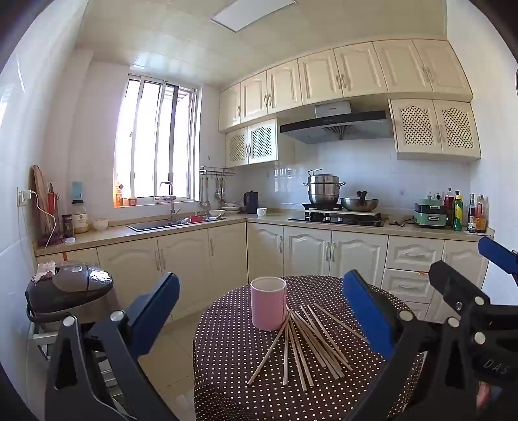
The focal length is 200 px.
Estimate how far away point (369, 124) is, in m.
1.22
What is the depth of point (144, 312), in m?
0.07
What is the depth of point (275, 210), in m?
2.32
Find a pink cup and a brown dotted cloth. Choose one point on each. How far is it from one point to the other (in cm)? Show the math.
Pink cup: at (268, 306), depth ≈ 41.7 cm
Brown dotted cloth: at (233, 372), depth ≈ 27.7 cm
Difference across the image ≈ 10.5 cm
Depth difference = 41.7 − 27.7 = 14.0 cm
Distance = √(difference across the image² + depth difference²) = √(10.5² + 14.0²) = 17.5 cm
